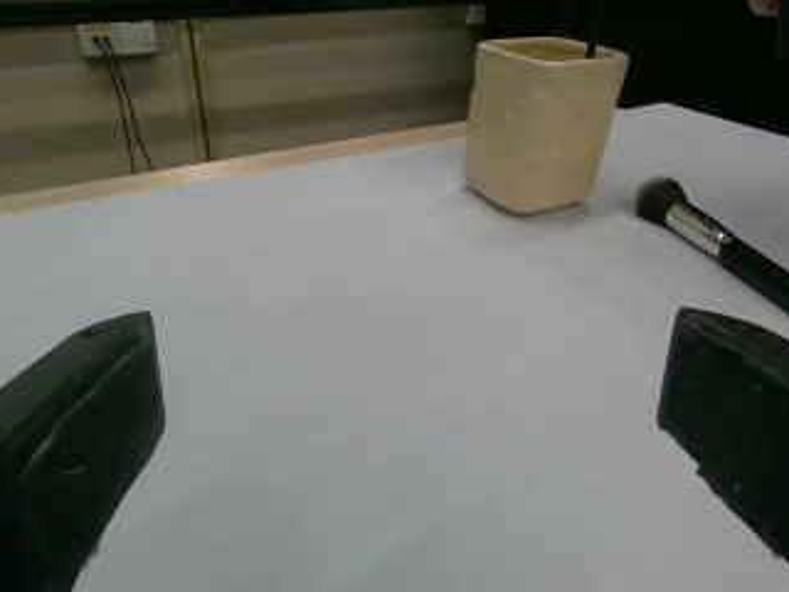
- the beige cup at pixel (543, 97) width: 97 millimeters
